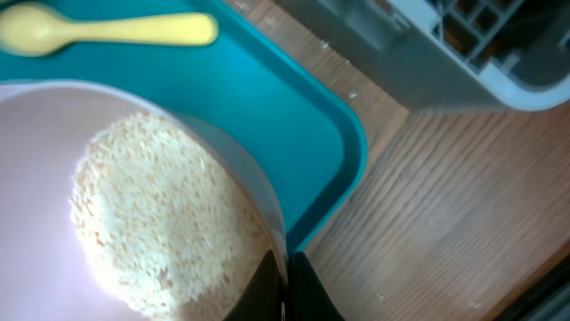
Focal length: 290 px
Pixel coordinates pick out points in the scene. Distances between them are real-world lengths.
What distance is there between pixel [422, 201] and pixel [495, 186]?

roughly 6.1 centimetres

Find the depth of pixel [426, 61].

roughly 14.1 centimetres

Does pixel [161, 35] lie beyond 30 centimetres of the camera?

no

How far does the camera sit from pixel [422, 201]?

roughly 23.9 centimetres

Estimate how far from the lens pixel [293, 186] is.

roughly 23.8 centimetres

